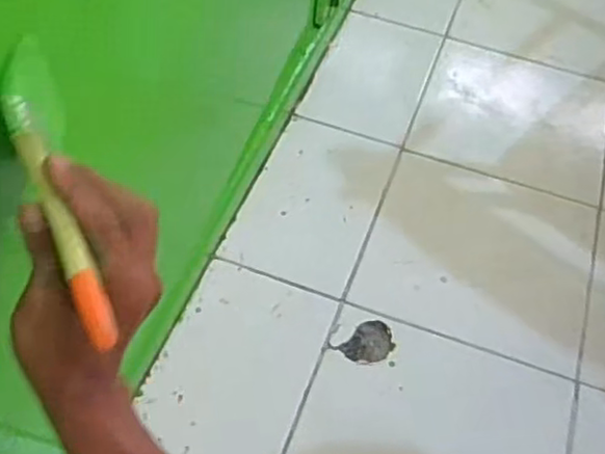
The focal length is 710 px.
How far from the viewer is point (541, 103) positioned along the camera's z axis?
1.189 metres

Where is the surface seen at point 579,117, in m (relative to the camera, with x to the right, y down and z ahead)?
(0.454, -0.179, 1.181)

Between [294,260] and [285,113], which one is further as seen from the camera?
[285,113]

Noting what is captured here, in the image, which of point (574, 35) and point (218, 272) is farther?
point (574, 35)

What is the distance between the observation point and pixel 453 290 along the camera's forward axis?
0.932 metres

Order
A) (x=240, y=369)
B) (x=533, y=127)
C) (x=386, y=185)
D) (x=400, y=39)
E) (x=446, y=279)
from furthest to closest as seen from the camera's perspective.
(x=400, y=39) > (x=533, y=127) > (x=386, y=185) > (x=446, y=279) > (x=240, y=369)

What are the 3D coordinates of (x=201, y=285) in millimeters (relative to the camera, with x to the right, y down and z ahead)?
(-131, 75, 906)

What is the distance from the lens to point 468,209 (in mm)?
1014

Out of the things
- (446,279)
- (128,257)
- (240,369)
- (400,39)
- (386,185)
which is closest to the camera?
(128,257)

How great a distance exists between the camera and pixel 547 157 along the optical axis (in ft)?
3.798

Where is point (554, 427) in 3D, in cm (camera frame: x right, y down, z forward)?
(28.8, 22.9, 80.4)

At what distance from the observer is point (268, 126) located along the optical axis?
1035mm

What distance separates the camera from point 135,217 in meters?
0.417

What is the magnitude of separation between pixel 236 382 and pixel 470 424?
27.5cm

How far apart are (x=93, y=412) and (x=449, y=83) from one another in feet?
3.189

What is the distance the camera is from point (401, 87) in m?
1.232

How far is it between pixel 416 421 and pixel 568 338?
0.864 feet

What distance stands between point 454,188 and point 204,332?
16.58 inches

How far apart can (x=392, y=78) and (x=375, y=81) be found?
2.9 cm

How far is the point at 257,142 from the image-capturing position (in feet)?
3.340

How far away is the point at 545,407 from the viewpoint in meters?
0.810

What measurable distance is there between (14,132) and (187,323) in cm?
50.3

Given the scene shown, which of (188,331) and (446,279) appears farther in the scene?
(446,279)
